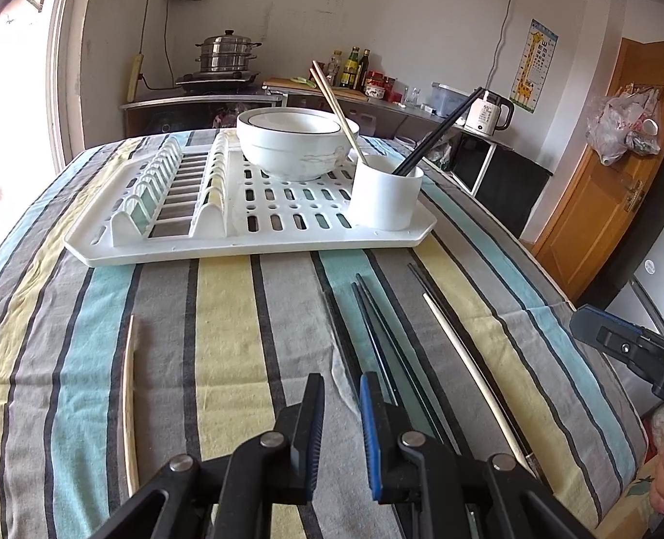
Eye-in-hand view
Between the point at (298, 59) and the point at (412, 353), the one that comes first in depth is the point at (412, 353).
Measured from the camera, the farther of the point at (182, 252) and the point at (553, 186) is the point at (553, 186).
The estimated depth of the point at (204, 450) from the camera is 0.123 metres.
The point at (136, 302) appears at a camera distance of 0.186 metres.
